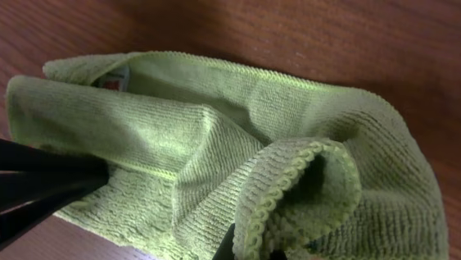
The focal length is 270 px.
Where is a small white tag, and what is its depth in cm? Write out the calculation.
Location: (113, 81)
Opposite edges: (104, 75), (129, 79)
Span in the image = sqrt((129 - 104)**2 + (79 - 75)**2) = 25 px
Physical span ~ 1.7 cm
Depth = focal length * physical span / span in the image = 270 * 1.7 / 25 = 18.4 cm
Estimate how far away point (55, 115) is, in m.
0.178
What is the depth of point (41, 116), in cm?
18.2
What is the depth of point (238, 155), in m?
0.153
